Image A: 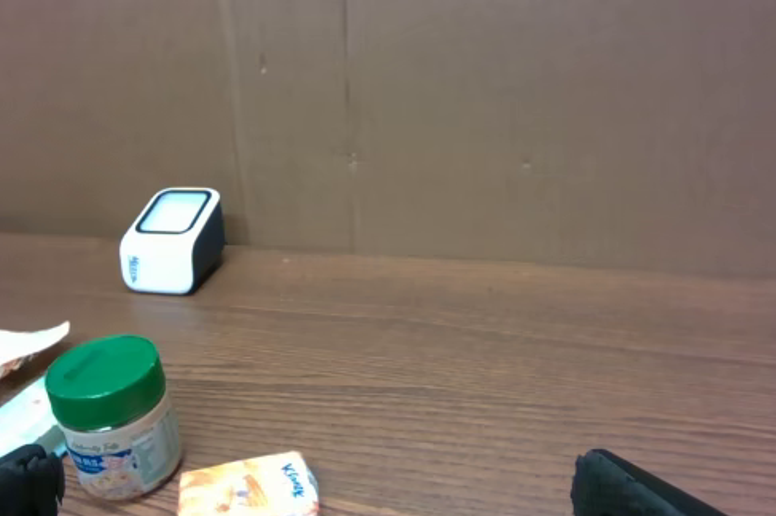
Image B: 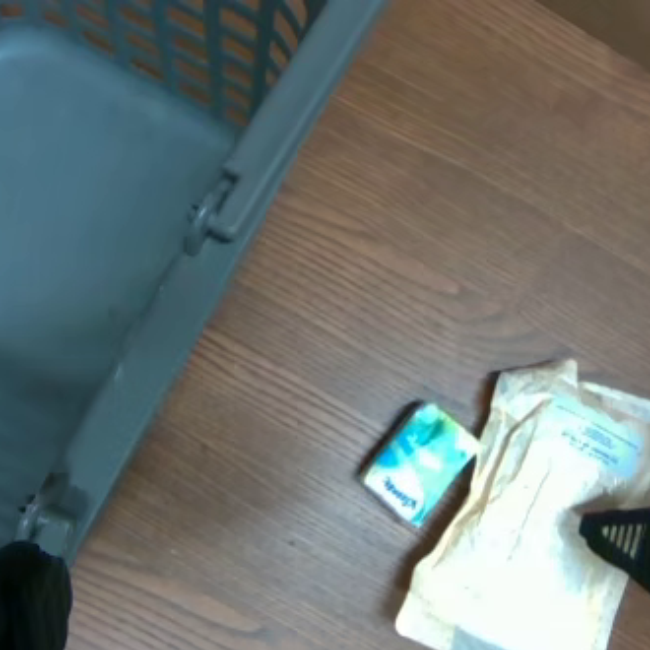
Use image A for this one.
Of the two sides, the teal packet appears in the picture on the left.
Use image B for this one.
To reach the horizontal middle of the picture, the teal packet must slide left.
